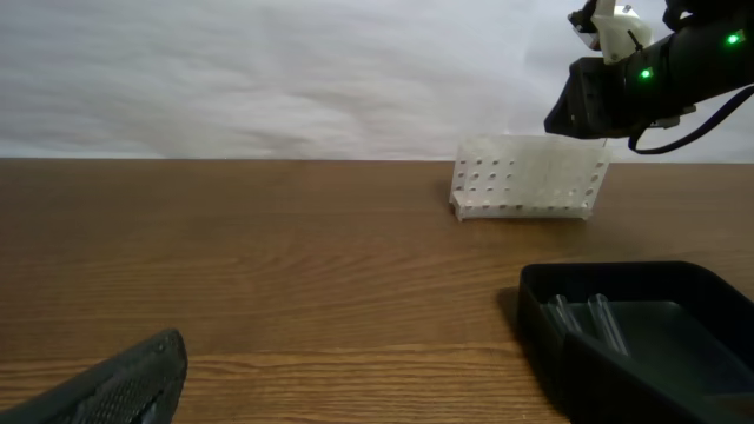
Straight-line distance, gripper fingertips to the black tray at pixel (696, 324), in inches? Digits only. 15.4
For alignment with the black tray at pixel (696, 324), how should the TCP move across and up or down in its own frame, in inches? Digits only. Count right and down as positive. 11.2, 6.7
